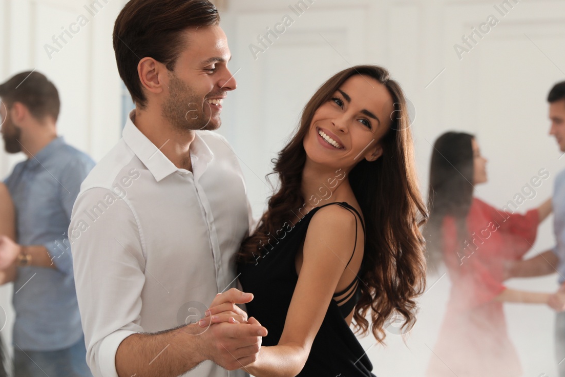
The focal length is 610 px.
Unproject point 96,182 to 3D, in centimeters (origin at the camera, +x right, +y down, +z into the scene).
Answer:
(-36, -1, 119)

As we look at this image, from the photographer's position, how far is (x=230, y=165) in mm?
1441

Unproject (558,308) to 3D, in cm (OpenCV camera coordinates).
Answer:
(109, 47, 240)

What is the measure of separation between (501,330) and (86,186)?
6.26ft

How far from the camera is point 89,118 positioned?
270 cm

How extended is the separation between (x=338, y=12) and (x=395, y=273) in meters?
1.70

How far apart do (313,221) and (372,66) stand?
411mm

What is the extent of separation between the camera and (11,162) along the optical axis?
2464 mm

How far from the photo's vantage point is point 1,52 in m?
2.44

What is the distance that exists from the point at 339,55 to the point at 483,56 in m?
0.62

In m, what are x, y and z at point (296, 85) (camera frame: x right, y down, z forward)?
(0.07, -0.48, 2.87)

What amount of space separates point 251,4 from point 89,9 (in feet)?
2.45

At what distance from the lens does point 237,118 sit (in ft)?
9.88

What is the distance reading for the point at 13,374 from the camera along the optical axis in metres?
2.47

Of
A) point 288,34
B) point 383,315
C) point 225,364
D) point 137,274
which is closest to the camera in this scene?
point 225,364

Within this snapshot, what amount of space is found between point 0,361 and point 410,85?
2031mm

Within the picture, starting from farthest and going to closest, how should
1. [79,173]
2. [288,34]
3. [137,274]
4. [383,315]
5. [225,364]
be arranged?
[288,34]
[79,173]
[383,315]
[137,274]
[225,364]

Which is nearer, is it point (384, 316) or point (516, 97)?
point (384, 316)

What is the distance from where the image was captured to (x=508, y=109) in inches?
99.4

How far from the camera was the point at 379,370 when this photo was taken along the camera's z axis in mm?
2690

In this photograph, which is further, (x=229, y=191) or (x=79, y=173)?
(x=79, y=173)

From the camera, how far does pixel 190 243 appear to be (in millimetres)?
1253

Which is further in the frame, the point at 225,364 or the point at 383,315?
the point at 383,315
